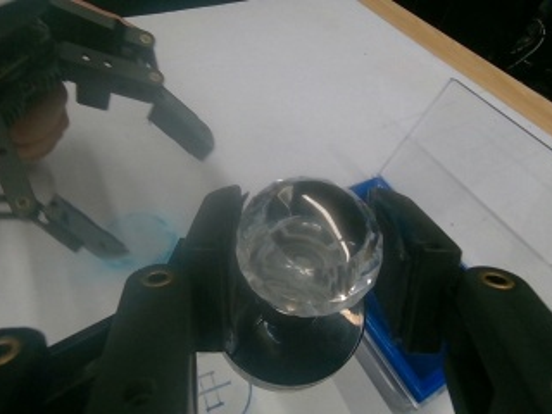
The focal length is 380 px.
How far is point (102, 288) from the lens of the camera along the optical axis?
0.726 ft

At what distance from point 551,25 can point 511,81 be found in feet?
4.994

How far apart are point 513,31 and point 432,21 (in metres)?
0.492

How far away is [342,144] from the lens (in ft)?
1.074

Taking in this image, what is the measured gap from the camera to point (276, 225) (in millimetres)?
84

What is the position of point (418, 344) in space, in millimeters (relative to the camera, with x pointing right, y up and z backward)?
(30, -29, -80)

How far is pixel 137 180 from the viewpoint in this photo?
276 mm

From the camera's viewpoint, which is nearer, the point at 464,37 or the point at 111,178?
the point at 111,178

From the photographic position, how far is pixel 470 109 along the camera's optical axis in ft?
0.773

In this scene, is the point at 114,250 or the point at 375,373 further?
the point at 375,373

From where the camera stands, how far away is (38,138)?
0.652 ft

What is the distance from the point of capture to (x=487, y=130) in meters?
0.231

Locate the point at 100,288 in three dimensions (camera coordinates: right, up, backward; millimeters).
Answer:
(-104, -49, -221)

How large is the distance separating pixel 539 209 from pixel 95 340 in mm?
243

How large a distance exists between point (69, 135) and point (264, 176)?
16.0 cm

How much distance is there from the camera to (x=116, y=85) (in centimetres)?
18.8

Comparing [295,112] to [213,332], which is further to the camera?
[295,112]
